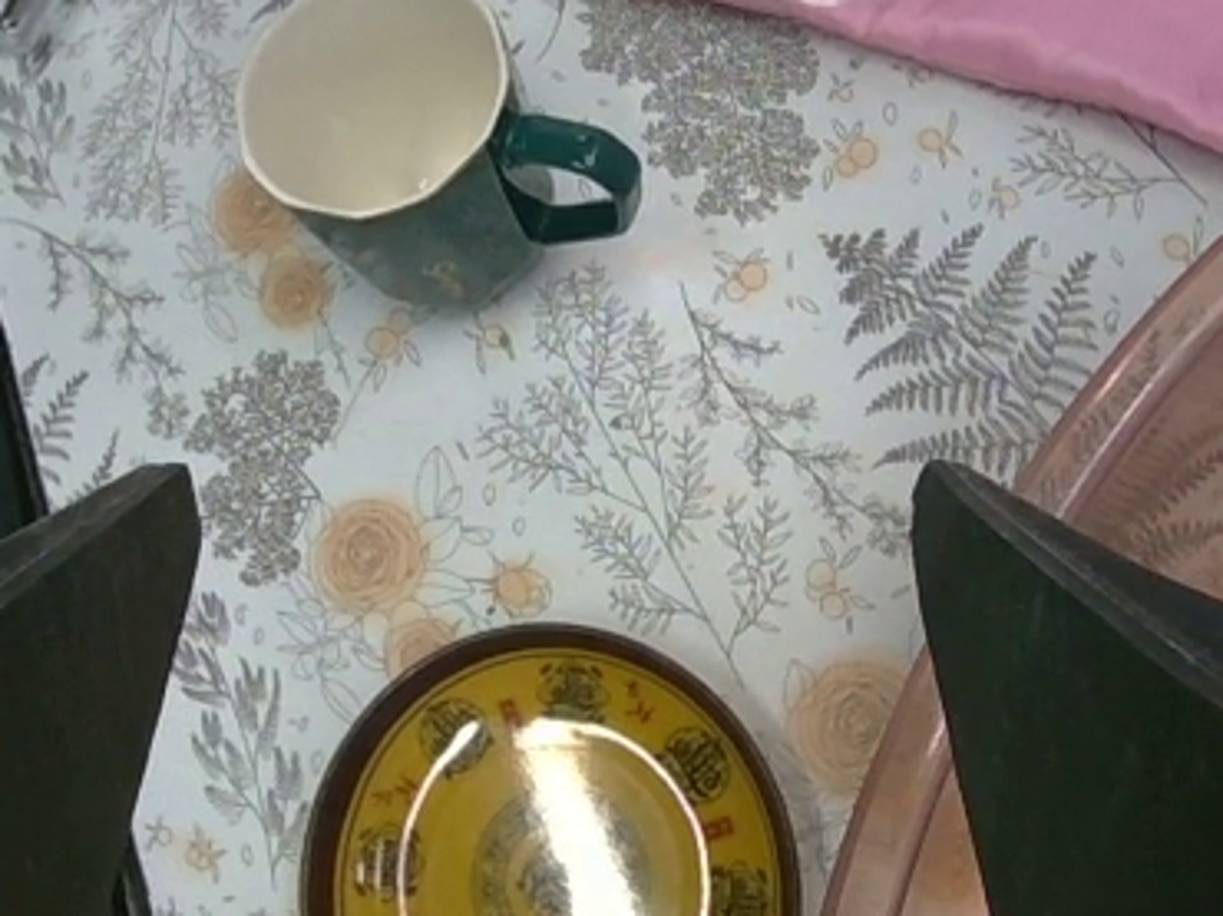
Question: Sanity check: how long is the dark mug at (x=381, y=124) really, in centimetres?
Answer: 11.3 cm

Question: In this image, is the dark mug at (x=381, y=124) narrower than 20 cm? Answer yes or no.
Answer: yes

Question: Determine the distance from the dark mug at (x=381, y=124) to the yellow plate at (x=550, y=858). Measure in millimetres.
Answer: 227 mm

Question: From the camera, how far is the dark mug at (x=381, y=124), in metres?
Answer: 0.382 m

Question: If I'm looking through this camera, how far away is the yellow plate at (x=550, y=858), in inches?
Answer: 15.5 in

